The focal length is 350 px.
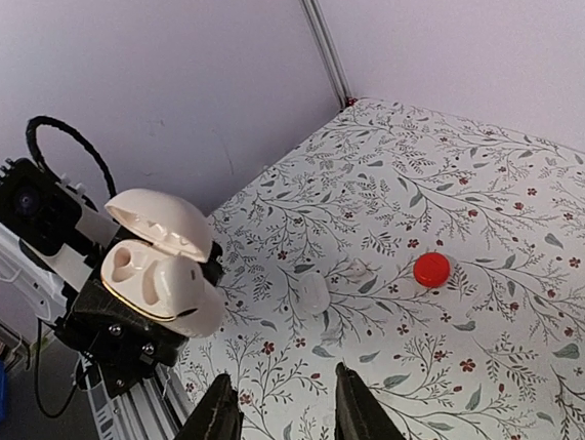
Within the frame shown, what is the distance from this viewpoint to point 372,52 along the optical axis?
71.7 cm

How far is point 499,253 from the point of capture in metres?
0.41

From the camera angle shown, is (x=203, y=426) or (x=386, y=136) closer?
(x=203, y=426)

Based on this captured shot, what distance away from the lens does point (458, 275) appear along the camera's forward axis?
41.7cm

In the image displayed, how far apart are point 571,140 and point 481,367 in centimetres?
42.7

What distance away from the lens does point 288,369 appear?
416 millimetres

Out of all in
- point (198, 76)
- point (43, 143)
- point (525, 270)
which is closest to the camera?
point (525, 270)

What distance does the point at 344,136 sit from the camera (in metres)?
0.75

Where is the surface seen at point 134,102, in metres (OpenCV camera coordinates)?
(-0.309, -0.230, 0.611)

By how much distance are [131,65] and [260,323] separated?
525 millimetres

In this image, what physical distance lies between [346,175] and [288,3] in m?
0.44

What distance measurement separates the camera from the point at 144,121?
63.8 centimetres

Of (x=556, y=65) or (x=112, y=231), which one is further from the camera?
(x=556, y=65)

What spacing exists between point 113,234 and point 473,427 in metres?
0.37

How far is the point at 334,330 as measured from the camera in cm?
43.4

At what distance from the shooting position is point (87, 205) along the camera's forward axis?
0.19 metres

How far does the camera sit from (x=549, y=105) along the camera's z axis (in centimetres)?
45.9

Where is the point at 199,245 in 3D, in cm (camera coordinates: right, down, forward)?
(-2.8, 0.8, 10.3)

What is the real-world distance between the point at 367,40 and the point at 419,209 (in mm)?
426

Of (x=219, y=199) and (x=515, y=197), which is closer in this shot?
(x=515, y=197)

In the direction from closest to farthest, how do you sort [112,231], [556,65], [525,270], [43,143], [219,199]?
[112,231]
[525,270]
[556,65]
[43,143]
[219,199]

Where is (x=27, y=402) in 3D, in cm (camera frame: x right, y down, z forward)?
(-53.9, 38.2, 50.4)

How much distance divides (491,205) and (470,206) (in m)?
0.03
